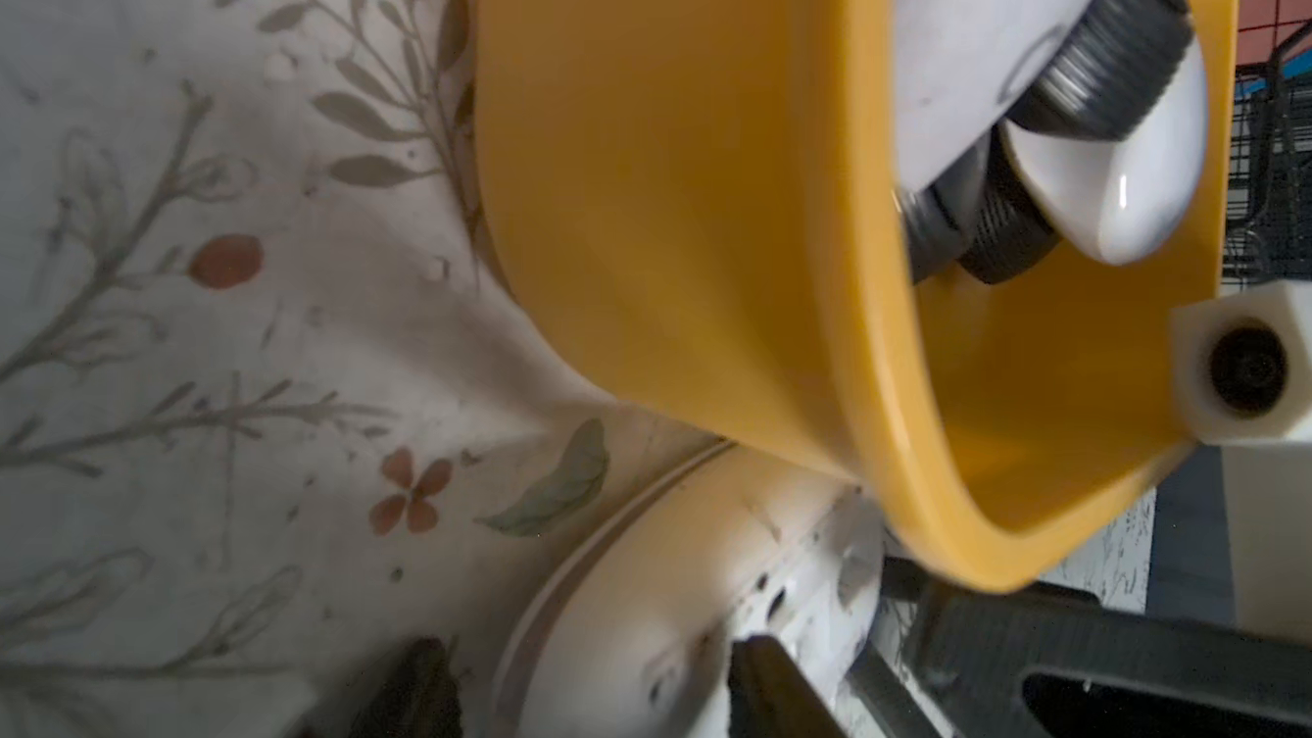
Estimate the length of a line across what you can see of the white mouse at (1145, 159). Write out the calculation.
True size ≈ 4.6 cm
Edges: (1039, 206), (1207, 132)
Apparent size = √((1207 − 1039)² + (206 − 132)²) = 184 px
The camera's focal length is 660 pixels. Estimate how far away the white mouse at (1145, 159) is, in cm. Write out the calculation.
Depth = focal length × true size / apparent size = 660 × 4.6 / 184 = 16.5 cm
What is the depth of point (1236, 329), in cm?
15.1
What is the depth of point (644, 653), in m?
0.092
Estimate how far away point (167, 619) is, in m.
0.074
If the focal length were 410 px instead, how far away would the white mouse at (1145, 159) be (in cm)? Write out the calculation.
Depth = focal length × true size / apparent size = 410 × 4.6 / 184 = 10.2 cm
